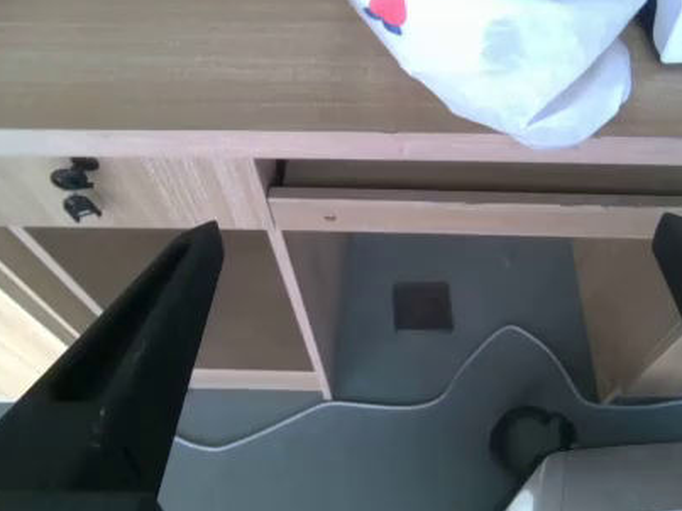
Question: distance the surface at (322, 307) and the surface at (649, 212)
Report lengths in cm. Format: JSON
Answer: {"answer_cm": 51.5}

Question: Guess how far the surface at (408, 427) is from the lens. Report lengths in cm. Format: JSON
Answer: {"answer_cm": 99.6}

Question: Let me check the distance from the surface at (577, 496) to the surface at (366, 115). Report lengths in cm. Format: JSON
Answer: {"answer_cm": 62.4}

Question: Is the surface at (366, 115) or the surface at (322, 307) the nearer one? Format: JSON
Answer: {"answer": "surface at (366, 115)"}

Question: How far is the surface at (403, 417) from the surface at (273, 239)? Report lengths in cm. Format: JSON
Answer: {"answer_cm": 53.7}

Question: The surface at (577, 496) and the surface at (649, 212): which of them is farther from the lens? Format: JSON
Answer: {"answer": "surface at (577, 496)"}

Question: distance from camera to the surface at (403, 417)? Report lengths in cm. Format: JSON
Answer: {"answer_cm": 100.6}

